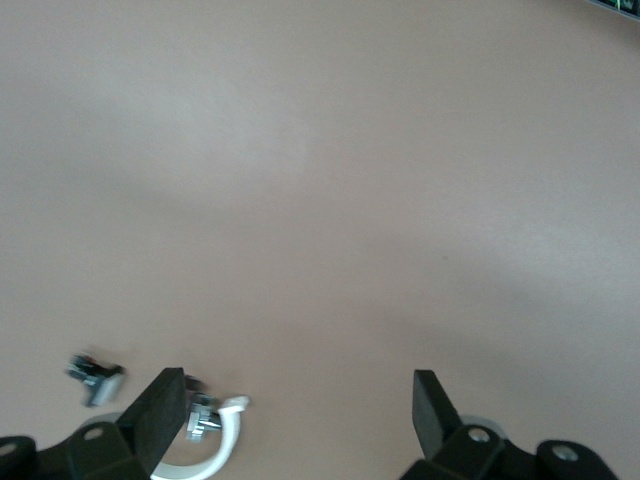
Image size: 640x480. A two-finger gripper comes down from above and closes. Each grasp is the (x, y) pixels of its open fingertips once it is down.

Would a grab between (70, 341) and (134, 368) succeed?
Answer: No

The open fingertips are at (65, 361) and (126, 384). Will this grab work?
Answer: Yes

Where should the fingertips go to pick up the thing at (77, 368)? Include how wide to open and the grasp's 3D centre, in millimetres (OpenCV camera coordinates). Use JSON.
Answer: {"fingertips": [[63, 361], [126, 389]], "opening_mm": 89, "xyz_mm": [-297, 170, 500]}

